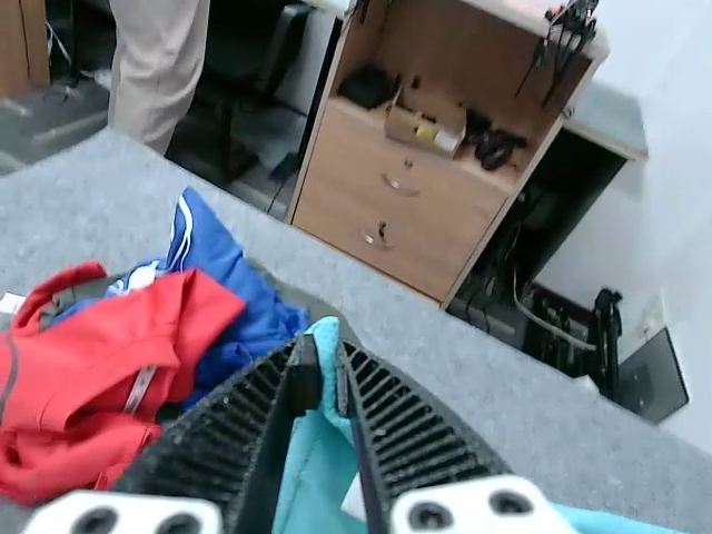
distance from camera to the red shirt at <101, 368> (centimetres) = 36.7
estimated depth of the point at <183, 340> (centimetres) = 41.3
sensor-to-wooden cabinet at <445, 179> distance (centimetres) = 118.2
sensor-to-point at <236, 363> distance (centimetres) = 45.2
